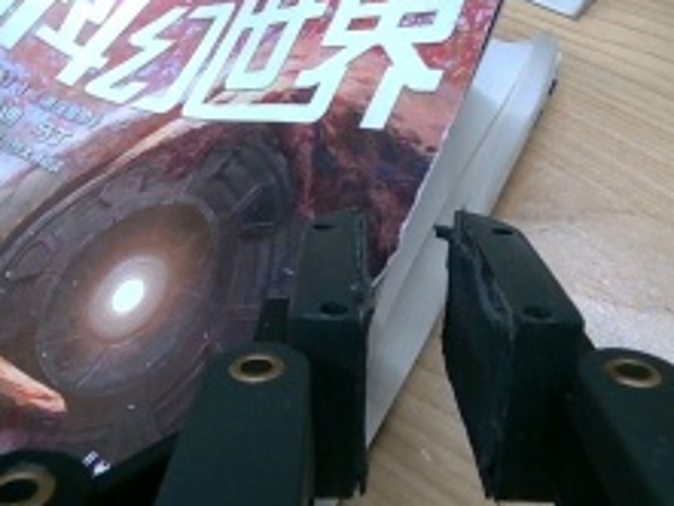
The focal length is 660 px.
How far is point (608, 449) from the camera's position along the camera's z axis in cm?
6.0

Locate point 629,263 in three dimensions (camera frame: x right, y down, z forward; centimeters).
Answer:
(6.4, 0.2, 14.3)

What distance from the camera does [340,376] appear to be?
7.8cm

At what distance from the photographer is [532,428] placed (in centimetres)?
7.5

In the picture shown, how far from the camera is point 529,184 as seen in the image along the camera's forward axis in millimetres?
158

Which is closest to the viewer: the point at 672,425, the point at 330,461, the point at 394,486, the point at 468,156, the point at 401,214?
the point at 672,425

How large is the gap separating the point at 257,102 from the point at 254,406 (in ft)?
0.351

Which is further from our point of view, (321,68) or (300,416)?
(321,68)

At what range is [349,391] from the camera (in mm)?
78

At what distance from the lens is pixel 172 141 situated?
170 mm

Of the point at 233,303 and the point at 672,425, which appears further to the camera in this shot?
the point at 233,303

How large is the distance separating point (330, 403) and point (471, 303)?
0.022 m

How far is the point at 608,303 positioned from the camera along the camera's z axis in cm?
14.0

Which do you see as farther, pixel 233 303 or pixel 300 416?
pixel 233 303

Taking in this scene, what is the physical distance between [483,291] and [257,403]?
33 mm

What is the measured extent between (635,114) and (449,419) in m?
0.089

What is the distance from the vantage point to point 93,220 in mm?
170

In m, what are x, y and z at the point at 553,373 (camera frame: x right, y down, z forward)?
(0.024, 0.013, 0.072)

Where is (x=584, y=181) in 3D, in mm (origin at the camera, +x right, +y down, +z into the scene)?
(59, -17, 155)

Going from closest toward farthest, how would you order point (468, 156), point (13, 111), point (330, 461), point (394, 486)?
point (330, 461), point (394, 486), point (468, 156), point (13, 111)

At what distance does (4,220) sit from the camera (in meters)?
0.180

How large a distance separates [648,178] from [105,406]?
0.129 meters

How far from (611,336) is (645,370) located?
0.233ft
